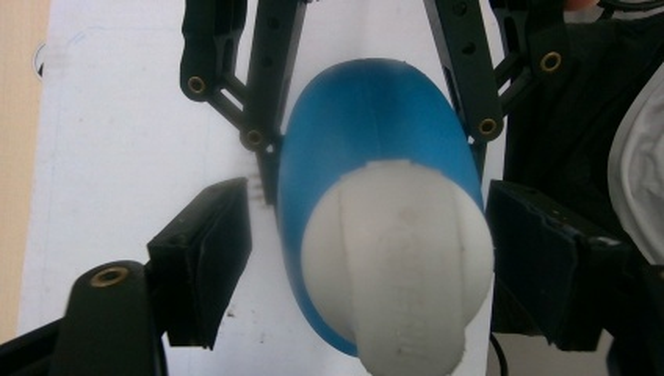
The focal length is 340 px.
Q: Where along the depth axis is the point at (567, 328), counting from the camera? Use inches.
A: 3.3in, roughly.
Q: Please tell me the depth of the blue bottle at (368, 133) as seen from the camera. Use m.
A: About 0.076m.
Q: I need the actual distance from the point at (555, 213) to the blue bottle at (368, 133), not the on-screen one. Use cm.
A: Roughly 5.6cm in a straight line.
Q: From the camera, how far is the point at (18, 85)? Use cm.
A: It's 40.0cm away.
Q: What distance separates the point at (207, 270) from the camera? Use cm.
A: Looks like 9.0cm.
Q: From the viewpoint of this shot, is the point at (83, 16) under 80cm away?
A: yes
